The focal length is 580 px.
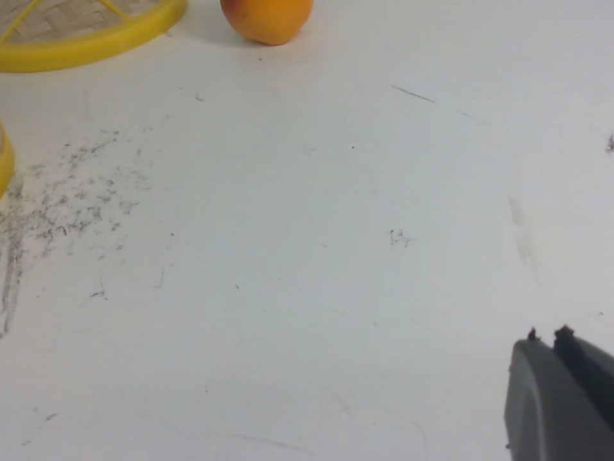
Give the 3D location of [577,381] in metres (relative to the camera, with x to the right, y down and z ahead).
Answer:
(0.043, 0.024, 0.092)

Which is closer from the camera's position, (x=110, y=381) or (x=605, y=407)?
(x=605, y=407)

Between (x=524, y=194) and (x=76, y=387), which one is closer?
(x=76, y=387)

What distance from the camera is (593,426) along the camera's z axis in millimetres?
83

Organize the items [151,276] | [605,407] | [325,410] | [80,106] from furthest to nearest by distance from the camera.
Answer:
[80,106] → [151,276] → [325,410] → [605,407]

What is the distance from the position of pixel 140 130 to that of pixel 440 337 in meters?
0.279

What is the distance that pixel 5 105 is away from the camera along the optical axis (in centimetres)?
49.1

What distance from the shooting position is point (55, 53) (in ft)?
1.676

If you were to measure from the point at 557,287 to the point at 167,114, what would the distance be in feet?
1.002

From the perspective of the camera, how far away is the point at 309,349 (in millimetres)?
269

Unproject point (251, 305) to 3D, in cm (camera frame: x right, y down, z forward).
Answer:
(-2.8, 3.8, 29.3)

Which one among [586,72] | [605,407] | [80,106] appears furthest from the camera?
[80,106]

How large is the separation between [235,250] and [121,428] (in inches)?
4.36

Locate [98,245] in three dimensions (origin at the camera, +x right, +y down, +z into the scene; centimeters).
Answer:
(-12.3, 0.9, 34.6)

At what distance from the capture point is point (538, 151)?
0.350 m

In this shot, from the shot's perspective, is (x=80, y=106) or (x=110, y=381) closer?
(x=110, y=381)

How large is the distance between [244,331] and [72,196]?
17.5 centimetres

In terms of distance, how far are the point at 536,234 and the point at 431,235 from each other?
0.054 metres

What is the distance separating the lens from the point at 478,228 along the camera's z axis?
0.310 metres

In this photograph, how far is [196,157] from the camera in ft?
1.303

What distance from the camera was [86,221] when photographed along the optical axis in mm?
363

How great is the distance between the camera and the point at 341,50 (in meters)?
0.481
